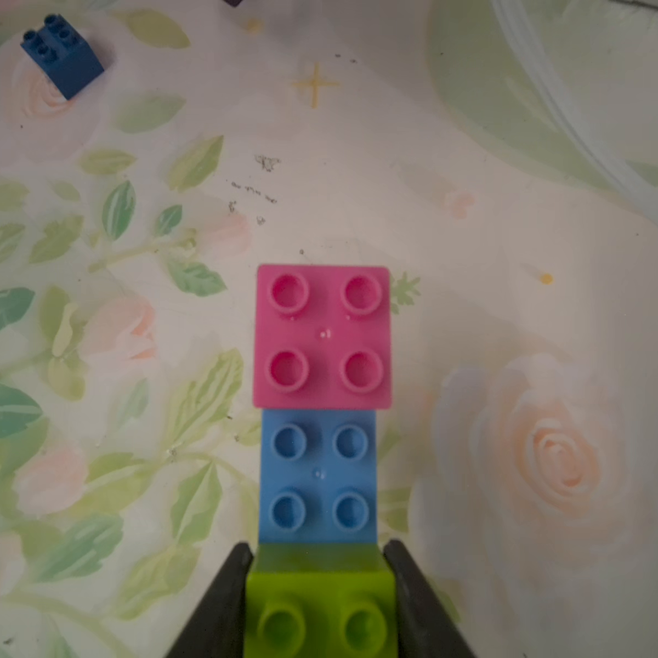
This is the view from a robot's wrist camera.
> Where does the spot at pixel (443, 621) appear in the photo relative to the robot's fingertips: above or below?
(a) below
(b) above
a
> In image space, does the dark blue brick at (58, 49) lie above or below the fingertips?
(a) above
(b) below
a
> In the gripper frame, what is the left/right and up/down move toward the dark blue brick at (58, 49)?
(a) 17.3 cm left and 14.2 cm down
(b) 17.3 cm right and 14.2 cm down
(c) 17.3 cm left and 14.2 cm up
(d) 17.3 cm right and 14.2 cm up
c
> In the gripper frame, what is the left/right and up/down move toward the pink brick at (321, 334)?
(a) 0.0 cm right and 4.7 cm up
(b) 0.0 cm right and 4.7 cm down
a
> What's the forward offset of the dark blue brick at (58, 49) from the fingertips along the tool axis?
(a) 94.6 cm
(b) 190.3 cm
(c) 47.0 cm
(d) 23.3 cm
d
